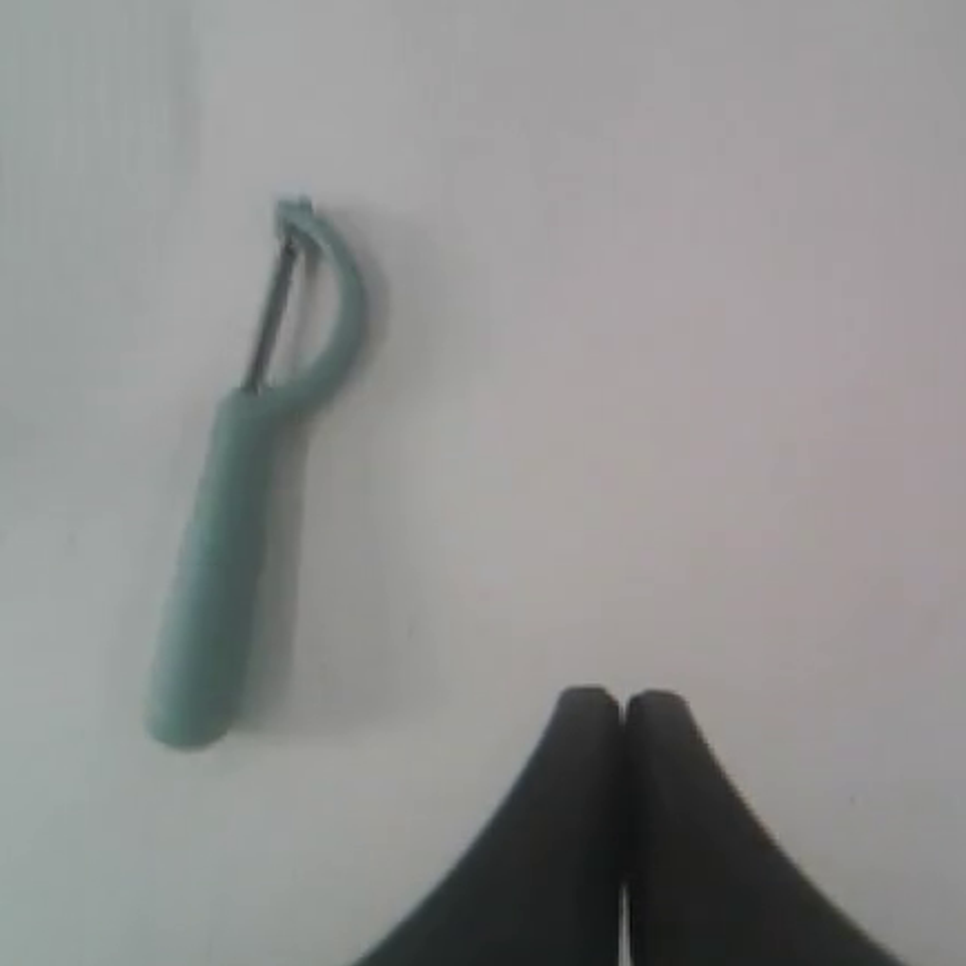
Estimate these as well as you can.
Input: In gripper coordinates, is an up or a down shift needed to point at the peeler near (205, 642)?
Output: Down.
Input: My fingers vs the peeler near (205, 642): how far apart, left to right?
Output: 10.6 centimetres left.
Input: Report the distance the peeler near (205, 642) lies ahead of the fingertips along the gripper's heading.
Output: 15.7 centimetres.
